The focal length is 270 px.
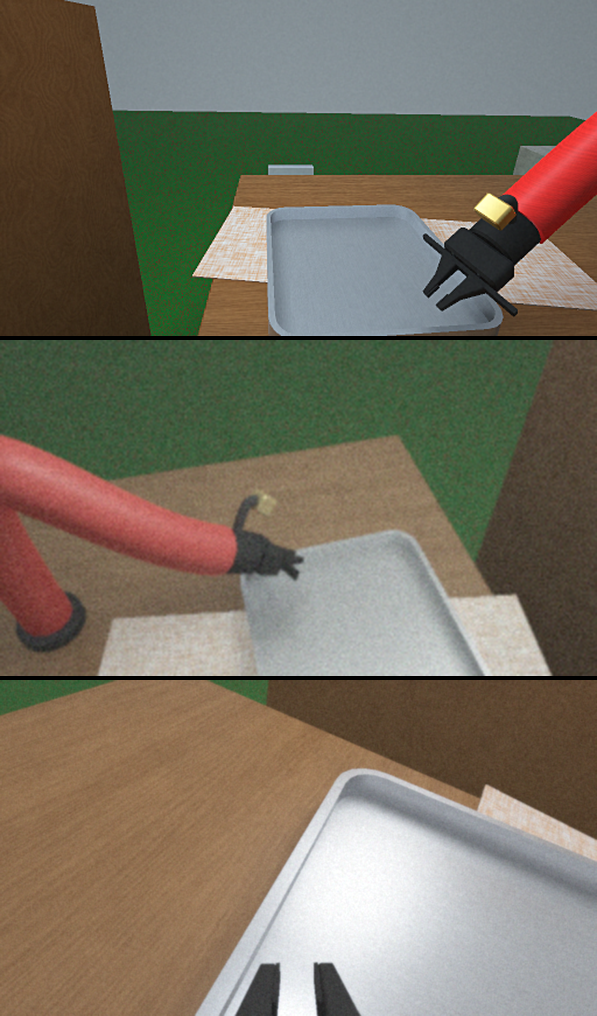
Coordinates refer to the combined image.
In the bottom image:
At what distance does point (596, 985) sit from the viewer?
0.557 feet

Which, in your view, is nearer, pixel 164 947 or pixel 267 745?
pixel 164 947

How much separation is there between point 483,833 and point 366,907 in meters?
0.133

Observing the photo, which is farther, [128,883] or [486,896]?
[486,896]

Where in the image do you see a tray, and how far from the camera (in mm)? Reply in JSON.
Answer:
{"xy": [422, 912], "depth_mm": 178}

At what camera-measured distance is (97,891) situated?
151 millimetres

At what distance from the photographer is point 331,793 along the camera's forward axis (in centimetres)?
20.1

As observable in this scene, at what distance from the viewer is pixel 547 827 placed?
0.279m

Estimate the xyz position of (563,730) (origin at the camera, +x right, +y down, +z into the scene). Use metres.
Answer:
(0.438, -0.194, 0.451)

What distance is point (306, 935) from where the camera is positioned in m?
0.153

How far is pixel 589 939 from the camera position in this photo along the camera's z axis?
192 millimetres

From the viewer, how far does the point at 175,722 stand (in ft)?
0.878

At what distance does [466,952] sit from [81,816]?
0.260 m

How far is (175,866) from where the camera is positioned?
0.170 m

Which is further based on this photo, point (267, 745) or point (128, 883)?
point (267, 745)

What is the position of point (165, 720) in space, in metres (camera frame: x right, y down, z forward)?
(-0.130, -0.125, 0.266)

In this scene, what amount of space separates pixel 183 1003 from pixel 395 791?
21.1cm

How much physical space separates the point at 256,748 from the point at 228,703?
89mm
